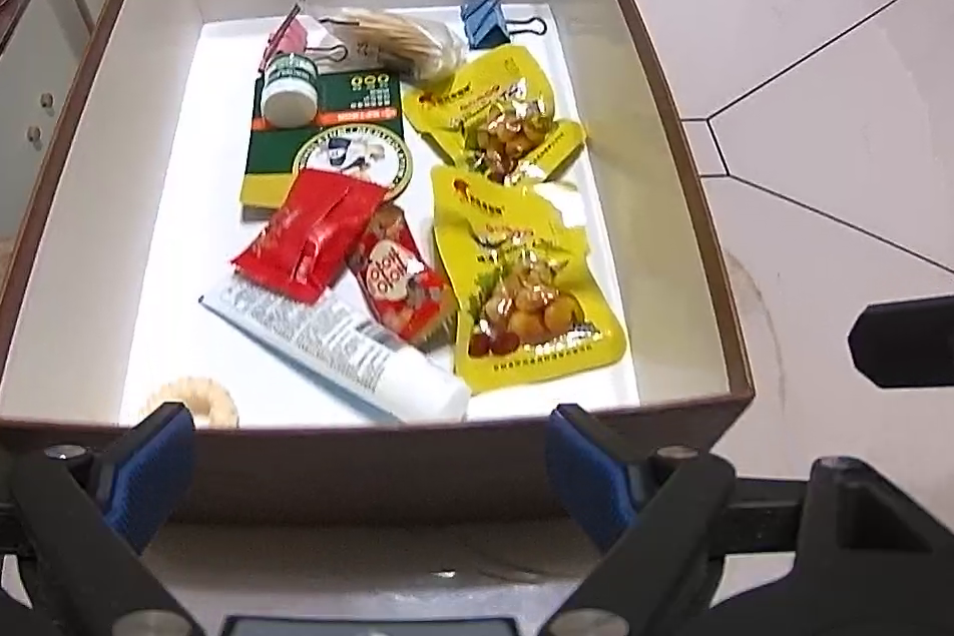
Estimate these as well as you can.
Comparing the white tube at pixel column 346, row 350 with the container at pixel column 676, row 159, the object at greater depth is the white tube.
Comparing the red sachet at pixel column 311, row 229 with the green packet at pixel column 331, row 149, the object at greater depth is the green packet.
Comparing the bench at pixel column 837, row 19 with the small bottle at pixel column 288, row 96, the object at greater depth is the bench.
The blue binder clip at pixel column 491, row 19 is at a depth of 44.5 cm.
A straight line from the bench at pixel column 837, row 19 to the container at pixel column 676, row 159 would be 35.0 cm long.
